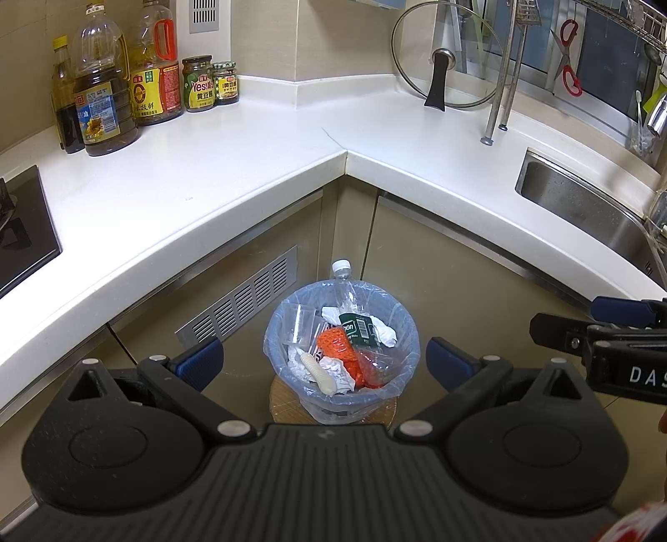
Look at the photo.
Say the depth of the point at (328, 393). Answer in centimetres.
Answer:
40.0 centimetres
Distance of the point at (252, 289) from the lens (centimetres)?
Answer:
43.3 centimetres
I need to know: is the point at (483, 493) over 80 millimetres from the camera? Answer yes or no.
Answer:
no
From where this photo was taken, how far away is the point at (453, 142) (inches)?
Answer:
20.3 inches
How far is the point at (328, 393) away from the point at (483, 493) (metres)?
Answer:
0.385 metres
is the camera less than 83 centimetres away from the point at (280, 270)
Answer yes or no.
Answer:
yes
